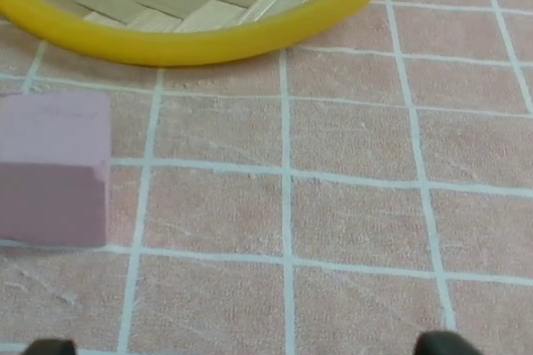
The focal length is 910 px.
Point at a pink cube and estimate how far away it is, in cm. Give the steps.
Position in the image: (52, 127)
Edges: (48, 245), (52, 93)
Size in the image = √((52 − 48)² + (245 − 93)²) = 152 px
Physical size ≈ 4.8 cm
Depth = focal length × physical size ÷ size in the image = 910 × 4.8 ÷ 152 = 28.7 cm
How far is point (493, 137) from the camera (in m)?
0.337
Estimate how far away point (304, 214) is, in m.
0.302
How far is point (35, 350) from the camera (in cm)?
10.9
